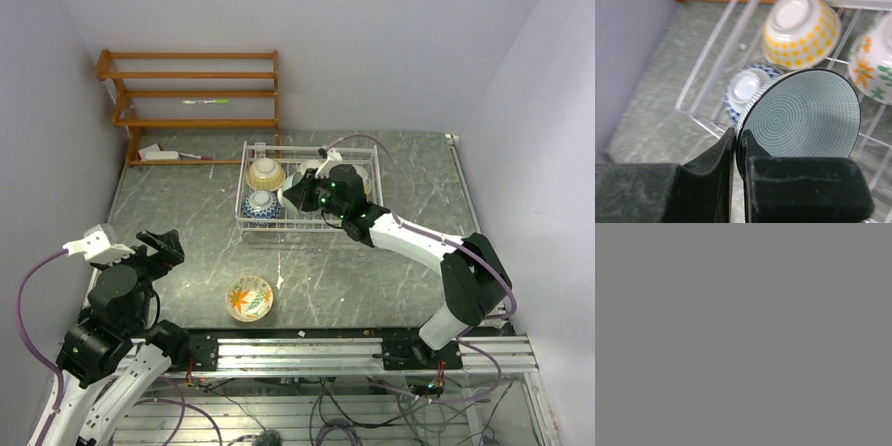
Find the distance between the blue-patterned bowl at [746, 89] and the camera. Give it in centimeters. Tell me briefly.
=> 24.9 centimeters, roughly.
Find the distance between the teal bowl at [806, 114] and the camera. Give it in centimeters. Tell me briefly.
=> 17.5 centimeters, roughly.
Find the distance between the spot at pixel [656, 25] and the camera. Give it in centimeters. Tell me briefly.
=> 57.7 centimeters, roughly.
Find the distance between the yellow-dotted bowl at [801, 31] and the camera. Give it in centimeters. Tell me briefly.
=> 24.2 centimeters, roughly.
